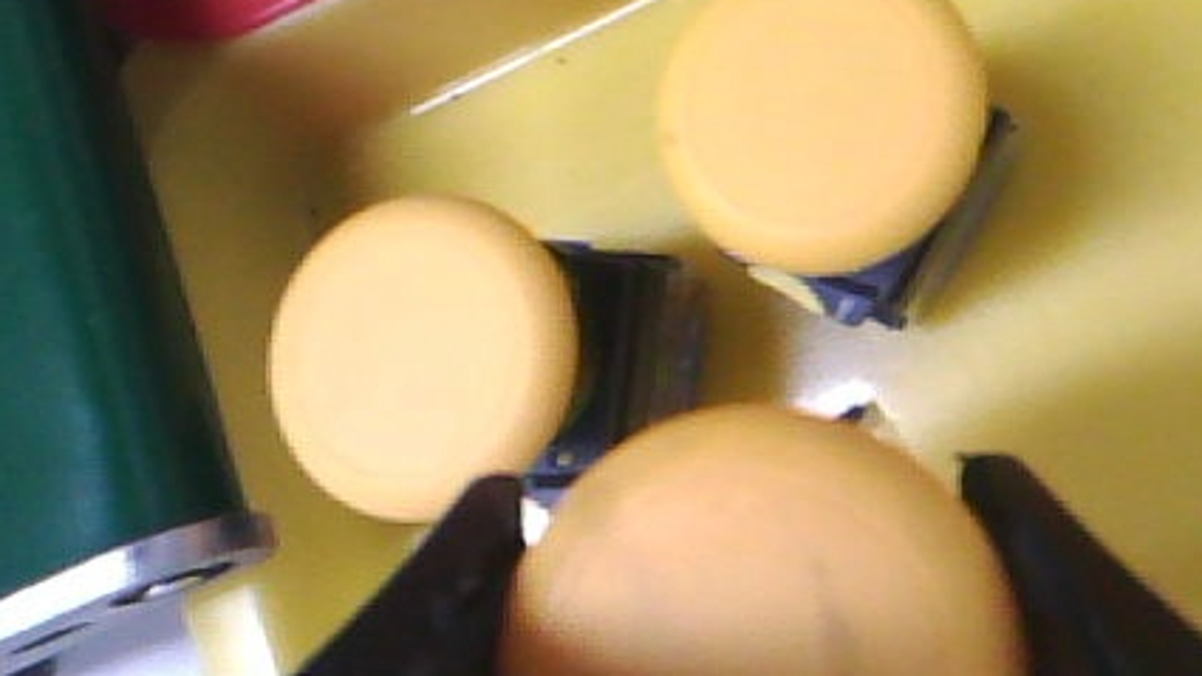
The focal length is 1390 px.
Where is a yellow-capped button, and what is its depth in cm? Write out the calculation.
Position in the image: (422, 343)
Endpoints: (282, 425), (561, 276)
Size in pixels = √((561 − 282)² + (425 − 276)²) = 316 px
Real size ≈ 3.8 cm
Distance from the camera = focal length × real size ÷ size in pixels = 1390 × 3.8 ÷ 316 = 16.7 cm
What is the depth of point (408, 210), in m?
0.167
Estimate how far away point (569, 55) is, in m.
0.251
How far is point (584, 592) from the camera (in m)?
0.089
